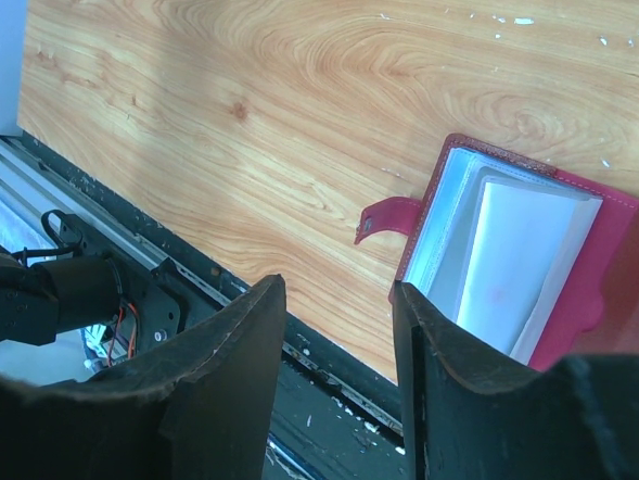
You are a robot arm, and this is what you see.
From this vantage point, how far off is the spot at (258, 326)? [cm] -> 11.0 centimetres.
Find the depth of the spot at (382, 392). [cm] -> 29.4 centimetres.
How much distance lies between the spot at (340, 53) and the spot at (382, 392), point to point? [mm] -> 212 millimetres.
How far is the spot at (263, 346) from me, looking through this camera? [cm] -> 11.4 centimetres.
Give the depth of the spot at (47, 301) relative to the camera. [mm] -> 364 millimetres.
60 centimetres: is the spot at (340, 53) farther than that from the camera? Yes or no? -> No.
